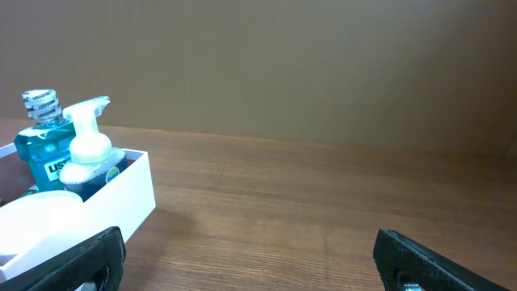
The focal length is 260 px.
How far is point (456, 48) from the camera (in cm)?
51.4
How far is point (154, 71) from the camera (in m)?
0.592
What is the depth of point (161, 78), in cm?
59.8
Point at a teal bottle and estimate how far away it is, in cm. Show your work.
Location: (42, 141)
Edges: (36, 183), (53, 90)
Span in pixels = √((53 - 36)² + (183 - 90)²) = 95 px
Real span ≈ 11.1 cm
Depth = focal length · real span / span in pixels = 260 · 11.1 / 95 = 30.4 cm
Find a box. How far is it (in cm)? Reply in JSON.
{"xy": [119, 207], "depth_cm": 30.5}
